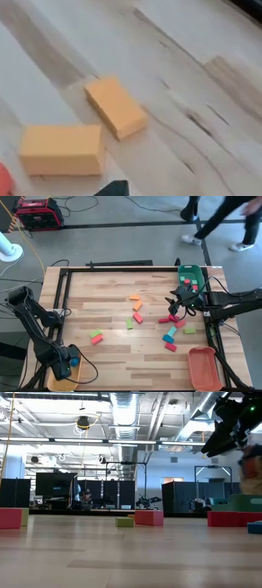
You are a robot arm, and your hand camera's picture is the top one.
estimated depth of the orange block seen at 61,149: 30.4cm
the spot at pixel 154,78 z distance from camera: 38.8cm
depth excess of the spot at pixel 147,46 over the spot at pixel 123,176: 10.1cm
the spot at pixel 217,137 range from camera: 33.8cm
est. distance the spot at pixel 205,133 to the orange block seen at 61,149: 12.3cm
